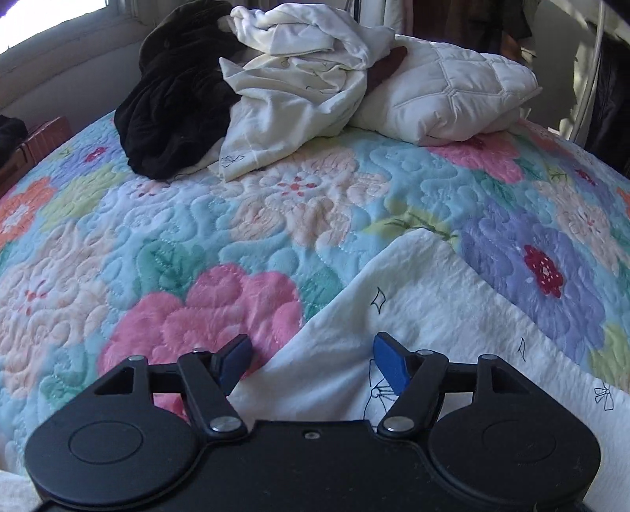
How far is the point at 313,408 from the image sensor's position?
0.118 metres

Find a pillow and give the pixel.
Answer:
[453, 99]

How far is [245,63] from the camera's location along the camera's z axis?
0.326 metres

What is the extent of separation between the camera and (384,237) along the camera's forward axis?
0.200m

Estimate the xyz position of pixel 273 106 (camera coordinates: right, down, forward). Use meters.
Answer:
(-0.038, -0.167, 0.259)

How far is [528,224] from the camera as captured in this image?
213 mm

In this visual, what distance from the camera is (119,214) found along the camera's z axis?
0.228 metres

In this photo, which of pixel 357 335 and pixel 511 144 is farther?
pixel 511 144

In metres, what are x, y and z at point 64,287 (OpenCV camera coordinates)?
(-0.198, 0.011, 0.174)

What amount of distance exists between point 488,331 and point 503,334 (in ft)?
0.045

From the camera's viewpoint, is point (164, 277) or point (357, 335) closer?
point (357, 335)

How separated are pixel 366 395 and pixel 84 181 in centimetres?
39.0

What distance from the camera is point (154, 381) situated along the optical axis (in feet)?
0.263

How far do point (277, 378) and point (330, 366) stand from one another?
2.4cm

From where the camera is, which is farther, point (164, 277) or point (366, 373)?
point (164, 277)

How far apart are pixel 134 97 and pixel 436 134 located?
0.397m

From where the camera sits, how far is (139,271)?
185 mm

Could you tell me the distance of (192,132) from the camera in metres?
0.285
